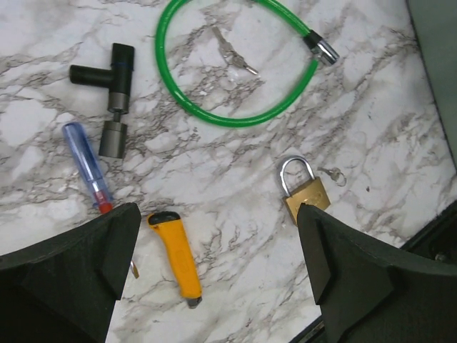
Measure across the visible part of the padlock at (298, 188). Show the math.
Actual size ~ 5.7 cm
Opposite edges: (286, 194), (319, 178)
Size in pixels = sqrt((319 - 286)**2 + (194 - 178)**2) = 37 px
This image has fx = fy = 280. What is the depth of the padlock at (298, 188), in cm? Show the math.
Depth = focal length * actual size / size in pixels = 280 * 5.7 / 37 = 43.1 cm
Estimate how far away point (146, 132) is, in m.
0.342
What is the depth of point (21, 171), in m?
0.300
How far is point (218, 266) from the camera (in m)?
0.389
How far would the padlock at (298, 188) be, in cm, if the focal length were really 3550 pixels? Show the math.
Depth = focal length * actual size / size in pixels = 3550 * 5.7 / 37 = 546.9 cm
